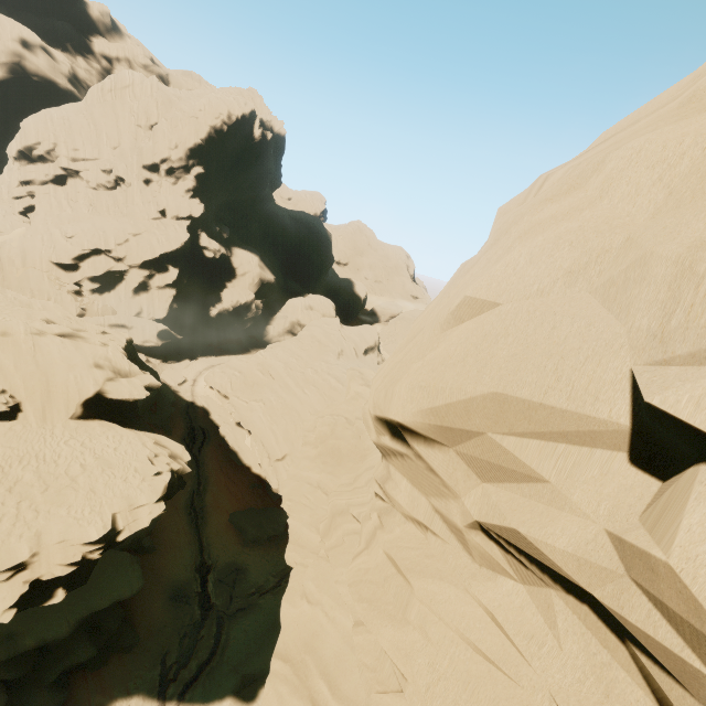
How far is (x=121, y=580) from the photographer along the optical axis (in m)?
25.0

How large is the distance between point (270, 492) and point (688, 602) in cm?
4253

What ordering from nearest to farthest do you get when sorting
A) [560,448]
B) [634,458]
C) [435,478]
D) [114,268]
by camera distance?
[634,458]
[560,448]
[435,478]
[114,268]

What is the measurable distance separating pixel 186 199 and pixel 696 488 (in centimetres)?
7181

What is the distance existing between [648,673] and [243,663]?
109ft

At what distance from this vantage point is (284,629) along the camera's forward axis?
1282 centimetres

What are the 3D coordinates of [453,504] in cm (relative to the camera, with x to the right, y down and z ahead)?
(161, 242, 562)

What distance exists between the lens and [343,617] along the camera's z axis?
475 inches

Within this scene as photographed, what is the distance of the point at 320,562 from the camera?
14031mm

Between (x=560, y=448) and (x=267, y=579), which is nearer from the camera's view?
(x=560, y=448)

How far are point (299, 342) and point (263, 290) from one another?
75.3 ft

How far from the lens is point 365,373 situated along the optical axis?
82.1ft

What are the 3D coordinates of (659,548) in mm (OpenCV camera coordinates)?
(2370, 1516, 2732)

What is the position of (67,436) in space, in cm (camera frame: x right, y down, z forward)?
(-1582, 462, 1958)

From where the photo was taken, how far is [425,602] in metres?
6.07

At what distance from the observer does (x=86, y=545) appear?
15.1 meters

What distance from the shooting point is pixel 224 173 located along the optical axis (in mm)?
64625

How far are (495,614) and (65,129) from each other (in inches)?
3428

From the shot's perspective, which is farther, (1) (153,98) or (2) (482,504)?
(1) (153,98)

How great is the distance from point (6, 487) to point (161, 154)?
59317mm

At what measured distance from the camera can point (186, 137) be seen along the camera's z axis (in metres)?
57.5

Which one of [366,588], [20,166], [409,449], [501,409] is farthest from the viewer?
[20,166]

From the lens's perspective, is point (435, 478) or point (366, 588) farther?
point (366, 588)
